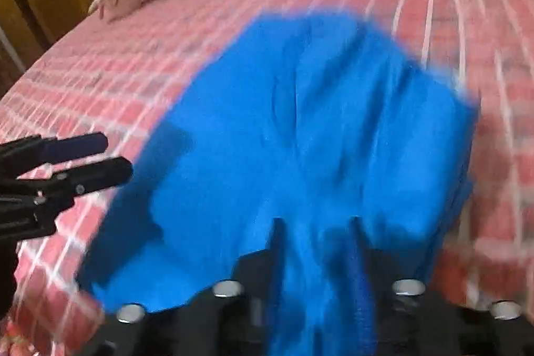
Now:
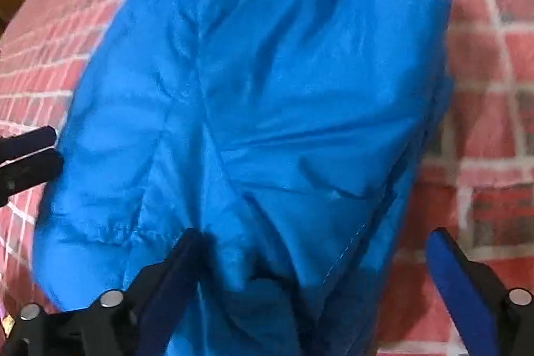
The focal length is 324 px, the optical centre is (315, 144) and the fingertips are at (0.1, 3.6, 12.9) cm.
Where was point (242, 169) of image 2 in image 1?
[308, 218]
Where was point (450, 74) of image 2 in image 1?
[471, 176]
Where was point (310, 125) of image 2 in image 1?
[365, 194]
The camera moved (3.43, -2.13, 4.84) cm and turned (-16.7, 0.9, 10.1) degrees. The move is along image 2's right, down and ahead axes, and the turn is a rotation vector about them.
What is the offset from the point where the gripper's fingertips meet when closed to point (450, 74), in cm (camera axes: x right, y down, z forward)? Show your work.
Same point in image 1: (471, 176)
Lens distortion: too large to triangulate
Depth: about 19.4 cm
Right of the camera: about 8.8 cm
Down from the camera: about -4.5 cm
From the fingertips = (right, down, depth) - fingertips = (8.8, -4.5, 19.4) - (0.1, 3.6, 12.9) = (8.7, -8.1, 6.5) cm
If I closed now, would that point be between the fingertips? no
